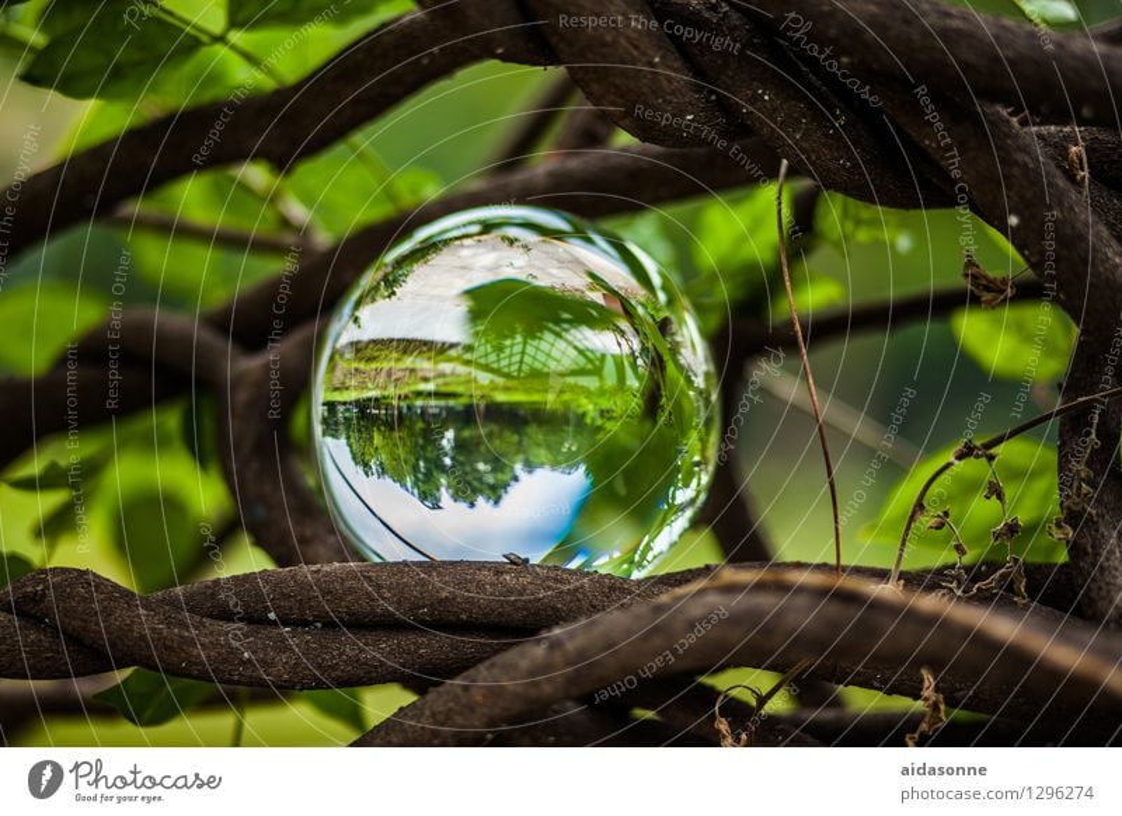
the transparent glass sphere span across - 83 mm.
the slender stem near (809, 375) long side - 78 mm.
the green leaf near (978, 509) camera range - 400 mm.
